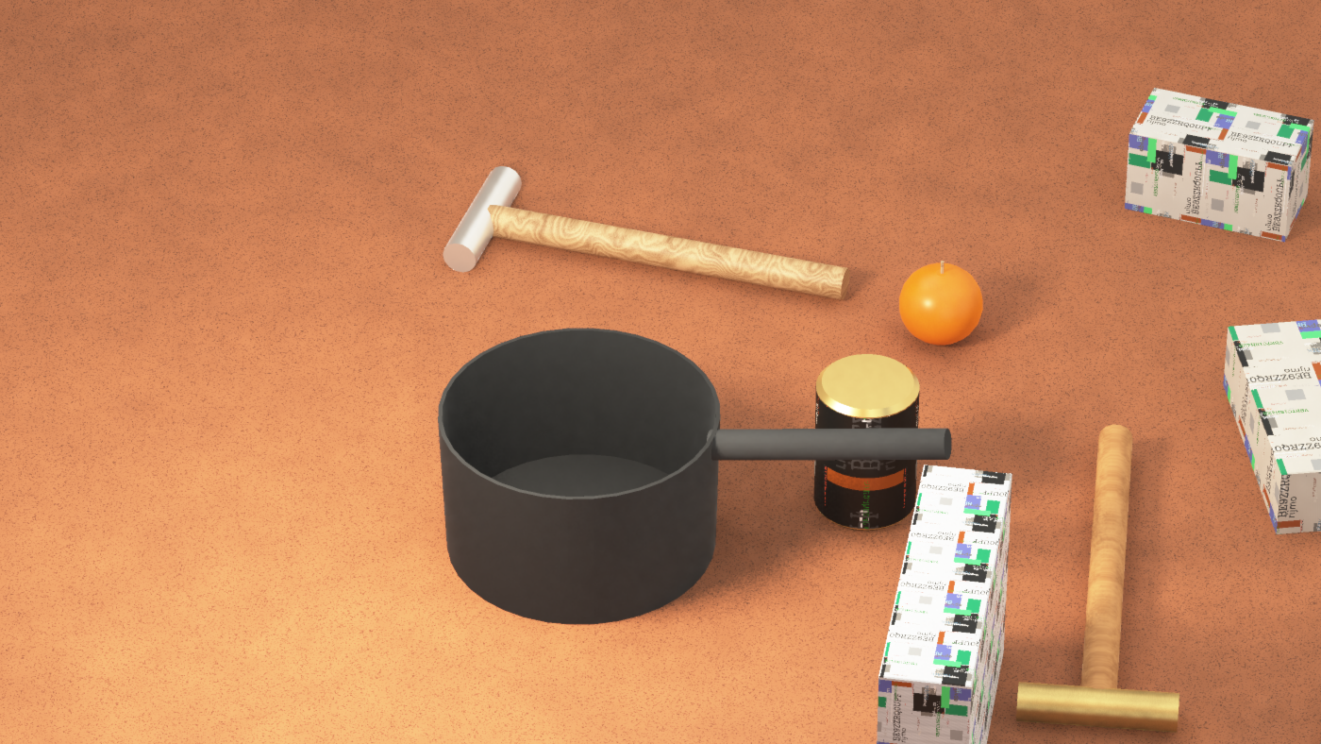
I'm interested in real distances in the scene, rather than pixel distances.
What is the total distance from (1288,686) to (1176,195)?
0.564m

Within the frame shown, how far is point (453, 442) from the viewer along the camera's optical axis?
3.585m

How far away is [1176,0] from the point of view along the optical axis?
4.173m

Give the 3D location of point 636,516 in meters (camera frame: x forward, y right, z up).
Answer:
(3.475, -0.017, -0.101)

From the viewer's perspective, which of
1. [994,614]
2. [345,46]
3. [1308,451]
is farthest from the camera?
[345,46]

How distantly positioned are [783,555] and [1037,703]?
255 millimetres

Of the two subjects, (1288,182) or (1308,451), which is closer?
(1308,451)

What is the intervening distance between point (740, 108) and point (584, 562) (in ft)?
2.187

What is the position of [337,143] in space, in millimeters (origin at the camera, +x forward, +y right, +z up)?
(4008, -259, 183)

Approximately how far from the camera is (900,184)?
3.959 m

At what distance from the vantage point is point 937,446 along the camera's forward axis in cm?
346.1

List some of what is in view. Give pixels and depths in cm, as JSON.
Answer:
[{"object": "box", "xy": [948, 612], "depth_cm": 328.5}]

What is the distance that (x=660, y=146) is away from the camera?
400.3 centimetres

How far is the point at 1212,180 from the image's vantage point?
3.884m

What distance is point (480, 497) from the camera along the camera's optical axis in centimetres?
348.8

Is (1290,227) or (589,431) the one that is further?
(1290,227)

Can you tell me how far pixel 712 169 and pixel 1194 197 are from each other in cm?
38.3

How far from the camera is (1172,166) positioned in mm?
3890
